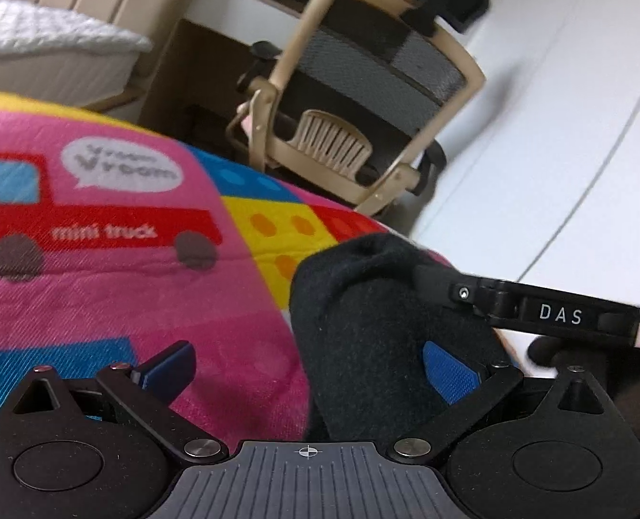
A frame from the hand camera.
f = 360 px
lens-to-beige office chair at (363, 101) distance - 82.3 centimeters.
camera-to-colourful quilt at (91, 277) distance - 14.0 centimeters.
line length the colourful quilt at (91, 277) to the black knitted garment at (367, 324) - 12.4 centimeters.
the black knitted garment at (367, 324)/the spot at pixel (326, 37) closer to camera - The black knitted garment at (367, 324).
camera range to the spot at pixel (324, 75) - 78.6 centimeters.
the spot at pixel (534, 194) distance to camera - 59.0 centimeters.
